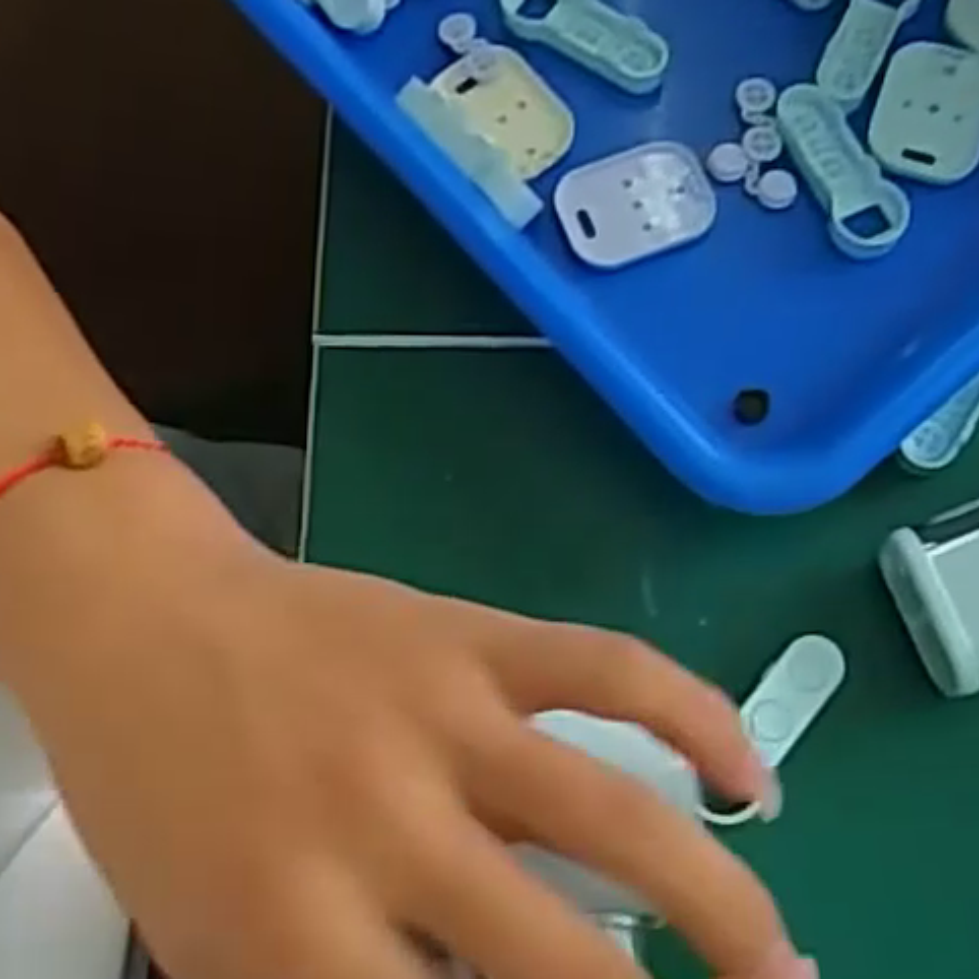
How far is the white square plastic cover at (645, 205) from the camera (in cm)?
33.6
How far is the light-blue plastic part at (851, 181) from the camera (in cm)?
33.3
